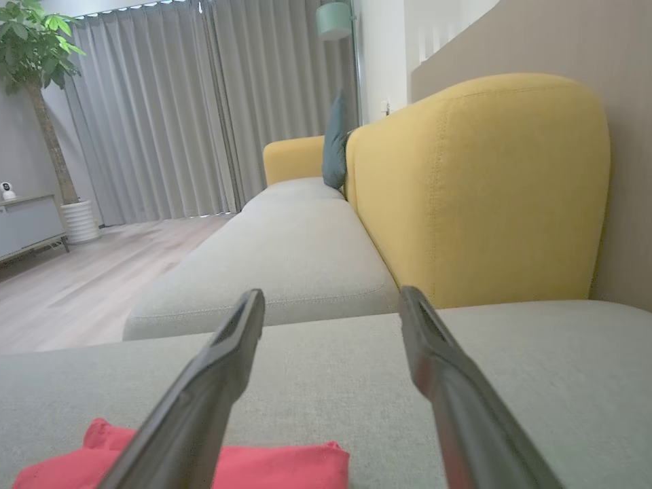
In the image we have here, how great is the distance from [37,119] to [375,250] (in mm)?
3658

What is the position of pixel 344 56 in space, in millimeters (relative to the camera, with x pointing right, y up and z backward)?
(186, 1873, -3466)

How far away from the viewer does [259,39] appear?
341.1cm

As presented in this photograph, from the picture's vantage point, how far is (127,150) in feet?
11.893

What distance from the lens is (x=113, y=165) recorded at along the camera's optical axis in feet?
12.009

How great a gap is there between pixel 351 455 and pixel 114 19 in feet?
14.437

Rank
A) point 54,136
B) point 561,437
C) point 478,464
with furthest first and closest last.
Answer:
point 54,136, point 561,437, point 478,464

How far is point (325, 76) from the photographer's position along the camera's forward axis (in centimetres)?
350.6

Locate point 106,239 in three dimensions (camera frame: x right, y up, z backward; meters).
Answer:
(-2.059, 0.047, -3.126)

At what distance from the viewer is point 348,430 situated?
25.2cm

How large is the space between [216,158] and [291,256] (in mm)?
3241

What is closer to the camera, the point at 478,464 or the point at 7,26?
the point at 478,464

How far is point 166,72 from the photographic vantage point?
3.451m

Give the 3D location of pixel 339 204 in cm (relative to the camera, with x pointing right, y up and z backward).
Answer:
(5.9, 16.8, -145.0)

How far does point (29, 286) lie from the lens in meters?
2.006

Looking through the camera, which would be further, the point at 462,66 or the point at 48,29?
the point at 48,29

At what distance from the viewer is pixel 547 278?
0.546m

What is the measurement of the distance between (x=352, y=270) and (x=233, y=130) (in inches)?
131.21

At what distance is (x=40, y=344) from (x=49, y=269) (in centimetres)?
138.8

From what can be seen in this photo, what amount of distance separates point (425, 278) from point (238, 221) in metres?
0.883

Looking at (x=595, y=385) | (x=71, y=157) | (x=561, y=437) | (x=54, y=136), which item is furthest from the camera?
(x=71, y=157)

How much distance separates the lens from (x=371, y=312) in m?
0.624

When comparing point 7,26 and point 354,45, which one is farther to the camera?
point 354,45
